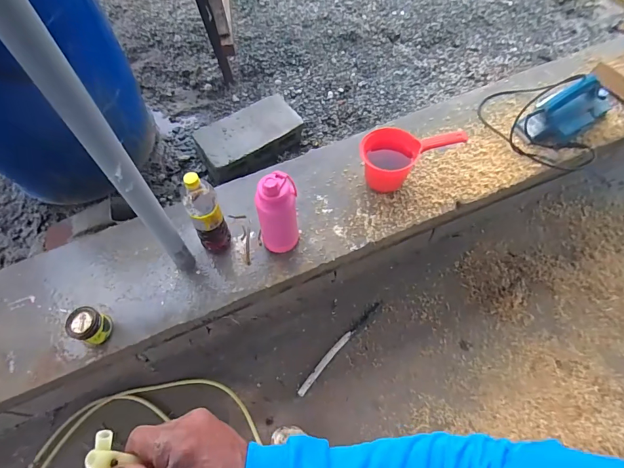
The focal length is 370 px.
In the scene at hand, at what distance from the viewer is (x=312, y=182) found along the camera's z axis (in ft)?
3.527

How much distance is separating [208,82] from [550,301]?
1592 mm

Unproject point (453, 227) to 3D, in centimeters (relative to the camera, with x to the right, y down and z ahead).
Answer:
(56.6, -2.7, 153.9)

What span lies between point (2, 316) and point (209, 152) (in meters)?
0.804

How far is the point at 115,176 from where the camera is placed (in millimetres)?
585

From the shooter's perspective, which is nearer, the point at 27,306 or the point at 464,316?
the point at 27,306

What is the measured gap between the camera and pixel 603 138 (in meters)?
1.129

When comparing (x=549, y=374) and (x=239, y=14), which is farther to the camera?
(x=239, y=14)

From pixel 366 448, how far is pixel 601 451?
1277 millimetres

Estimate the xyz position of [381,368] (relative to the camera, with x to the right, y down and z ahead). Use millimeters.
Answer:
(233, 461, 1294)

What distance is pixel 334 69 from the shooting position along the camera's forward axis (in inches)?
65.23

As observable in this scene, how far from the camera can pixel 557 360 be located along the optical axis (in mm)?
1310

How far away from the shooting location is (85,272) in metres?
0.905

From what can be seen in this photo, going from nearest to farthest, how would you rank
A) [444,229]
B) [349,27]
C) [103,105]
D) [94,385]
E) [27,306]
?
[27,306] < [103,105] < [94,385] < [444,229] < [349,27]

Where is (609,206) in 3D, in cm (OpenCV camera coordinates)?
(121.8, -11.2, 161.7)

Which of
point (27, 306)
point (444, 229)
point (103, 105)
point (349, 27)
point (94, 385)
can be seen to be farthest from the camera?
point (349, 27)

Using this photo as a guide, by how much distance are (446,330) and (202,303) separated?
89.8 cm

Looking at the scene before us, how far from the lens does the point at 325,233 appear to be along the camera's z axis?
998 mm

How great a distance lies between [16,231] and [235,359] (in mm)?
946

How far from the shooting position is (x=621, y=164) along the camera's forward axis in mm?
1675

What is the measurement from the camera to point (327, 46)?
168.5cm

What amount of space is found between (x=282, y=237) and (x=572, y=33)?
2.039 metres
